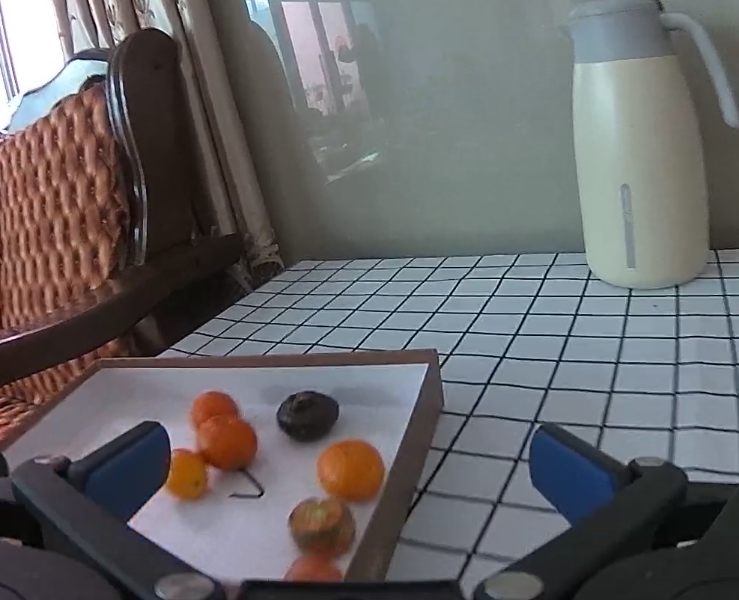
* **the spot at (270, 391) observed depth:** 17.3in.
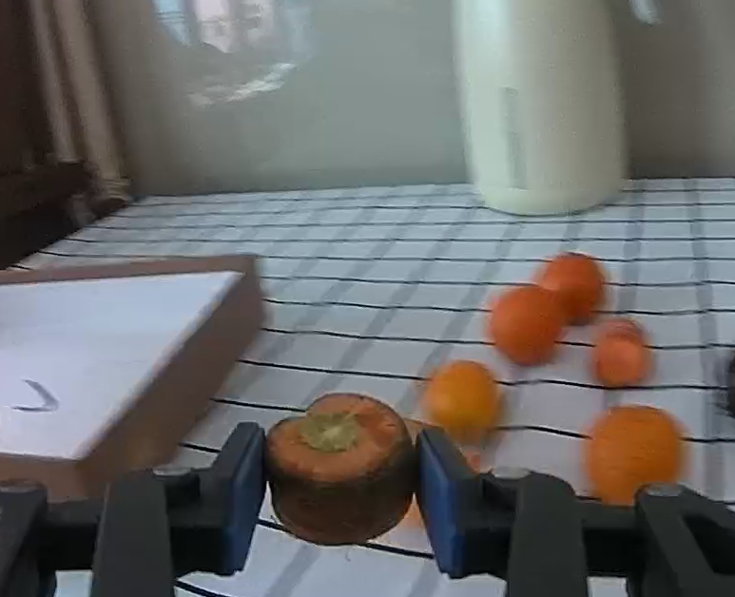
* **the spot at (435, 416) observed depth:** 11.6in.
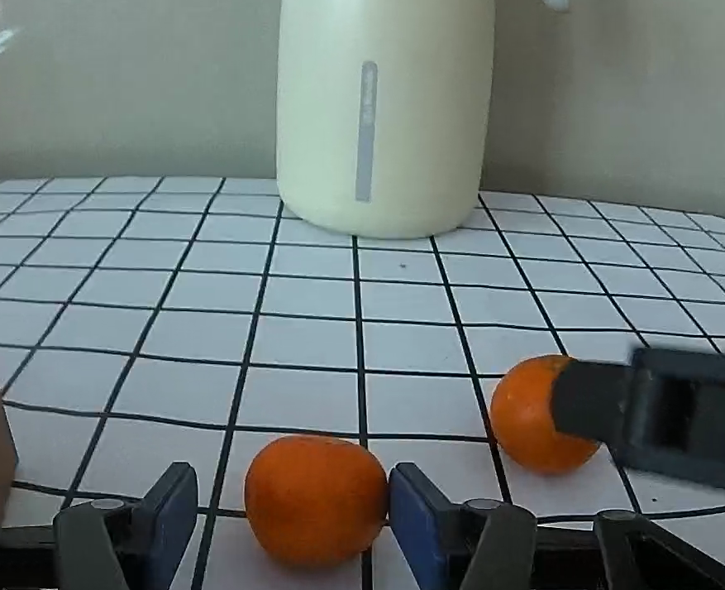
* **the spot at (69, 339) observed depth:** 10.0in.
